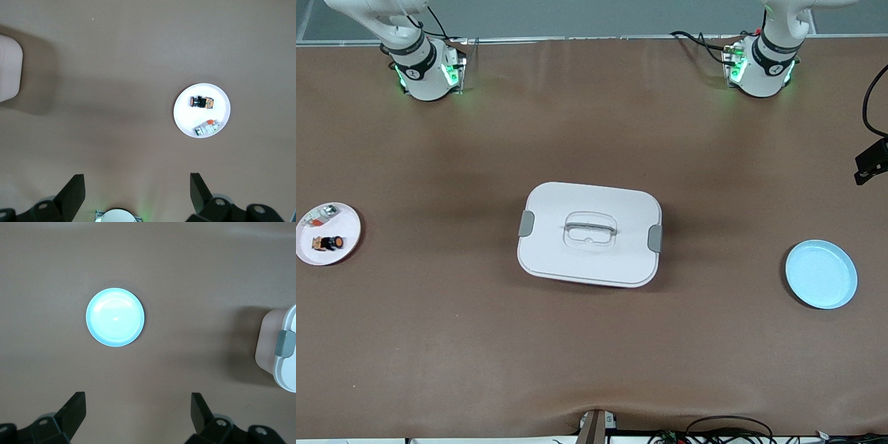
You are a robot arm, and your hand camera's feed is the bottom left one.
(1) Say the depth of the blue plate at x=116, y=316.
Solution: The picture puts the blue plate at x=116, y=316 at a depth of 22.6 inches.
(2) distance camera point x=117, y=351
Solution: From where the picture was taken, point x=117, y=351 is about 23.5 inches away.
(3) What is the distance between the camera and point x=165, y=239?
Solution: The distance between the lens and point x=165, y=239 is 21.8 inches.
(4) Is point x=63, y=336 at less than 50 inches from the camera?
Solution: Yes
